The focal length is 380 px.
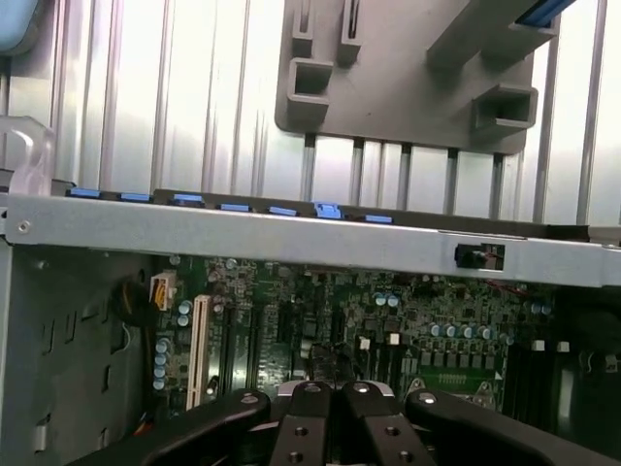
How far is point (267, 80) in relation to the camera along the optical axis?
30.5cm

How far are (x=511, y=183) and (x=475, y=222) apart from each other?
0.185 ft

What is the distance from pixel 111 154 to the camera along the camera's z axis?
29.7cm

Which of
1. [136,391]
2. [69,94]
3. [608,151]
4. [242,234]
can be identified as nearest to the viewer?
[242,234]

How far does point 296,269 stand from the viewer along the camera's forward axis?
0.291 meters

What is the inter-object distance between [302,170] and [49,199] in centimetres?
19.9

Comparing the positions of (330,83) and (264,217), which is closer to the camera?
(264,217)

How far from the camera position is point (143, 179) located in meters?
0.299

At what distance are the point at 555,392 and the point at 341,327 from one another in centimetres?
18.5

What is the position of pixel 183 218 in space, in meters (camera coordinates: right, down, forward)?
(-0.045, -0.007, 0.137)

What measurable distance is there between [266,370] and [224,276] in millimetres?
78

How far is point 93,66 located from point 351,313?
0.277 m

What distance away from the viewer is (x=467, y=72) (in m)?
0.311

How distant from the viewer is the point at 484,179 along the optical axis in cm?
32.0

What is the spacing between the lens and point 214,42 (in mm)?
301

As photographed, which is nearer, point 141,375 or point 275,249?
point 275,249

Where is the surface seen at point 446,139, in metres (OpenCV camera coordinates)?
(0.113, -0.080, 0.312)

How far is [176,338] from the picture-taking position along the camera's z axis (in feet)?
0.933

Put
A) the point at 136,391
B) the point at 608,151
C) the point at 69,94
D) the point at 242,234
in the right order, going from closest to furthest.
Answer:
the point at 242,234, the point at 136,391, the point at 69,94, the point at 608,151

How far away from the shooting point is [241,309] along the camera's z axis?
289 millimetres

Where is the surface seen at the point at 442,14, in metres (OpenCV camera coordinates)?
(0.109, -0.182, 0.309)

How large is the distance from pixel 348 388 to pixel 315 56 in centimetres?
26.7

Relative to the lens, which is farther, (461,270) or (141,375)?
(141,375)
